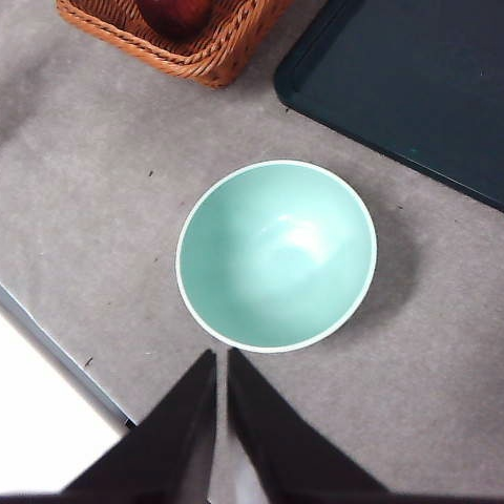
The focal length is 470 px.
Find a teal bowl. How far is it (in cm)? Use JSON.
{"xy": [277, 249], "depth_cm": 33.7}
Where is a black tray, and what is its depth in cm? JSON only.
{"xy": [434, 83], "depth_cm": 33.6}
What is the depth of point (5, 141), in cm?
46.7
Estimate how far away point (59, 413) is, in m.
0.354
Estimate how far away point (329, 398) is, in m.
0.296
